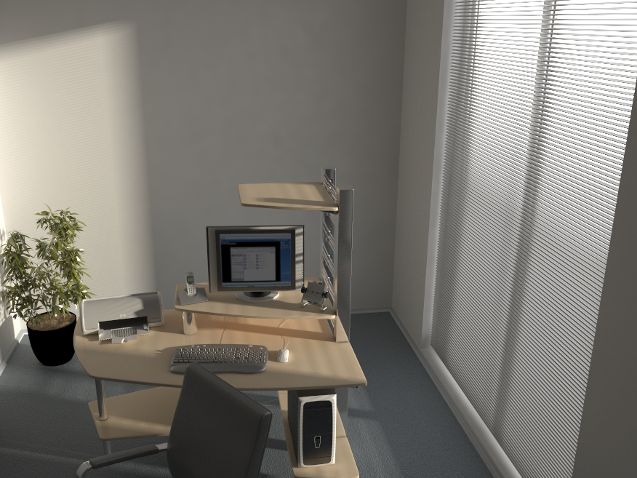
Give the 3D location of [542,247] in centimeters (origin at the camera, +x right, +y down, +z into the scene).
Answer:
(106, 4, 305)

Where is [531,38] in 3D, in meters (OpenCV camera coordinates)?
(1.10, -1.04, 3.32)

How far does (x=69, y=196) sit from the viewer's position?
4.79 meters

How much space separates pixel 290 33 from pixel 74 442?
3079 millimetres

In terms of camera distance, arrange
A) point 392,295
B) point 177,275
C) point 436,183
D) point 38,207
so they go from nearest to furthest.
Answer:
point 436,183 → point 38,207 → point 177,275 → point 392,295

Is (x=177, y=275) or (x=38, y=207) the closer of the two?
(x=38, y=207)

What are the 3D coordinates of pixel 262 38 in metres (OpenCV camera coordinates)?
(-0.40, -1.45, 4.66)

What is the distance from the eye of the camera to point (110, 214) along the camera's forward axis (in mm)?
4890

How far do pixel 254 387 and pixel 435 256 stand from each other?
2005 mm

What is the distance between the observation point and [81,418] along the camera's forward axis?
4.00 metres

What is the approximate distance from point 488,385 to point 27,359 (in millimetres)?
3227

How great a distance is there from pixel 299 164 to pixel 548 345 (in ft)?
8.39

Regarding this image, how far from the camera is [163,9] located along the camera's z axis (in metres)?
4.49

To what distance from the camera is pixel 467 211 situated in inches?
156

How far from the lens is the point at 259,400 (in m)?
4.20

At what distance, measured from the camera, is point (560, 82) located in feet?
9.28

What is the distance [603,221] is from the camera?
256 centimetres

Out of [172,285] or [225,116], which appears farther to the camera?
[172,285]

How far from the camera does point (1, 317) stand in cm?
463

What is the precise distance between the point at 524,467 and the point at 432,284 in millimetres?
1565

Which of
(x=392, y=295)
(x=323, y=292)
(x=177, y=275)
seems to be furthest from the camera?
(x=392, y=295)

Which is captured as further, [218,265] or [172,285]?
[172,285]

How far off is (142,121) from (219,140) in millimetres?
569
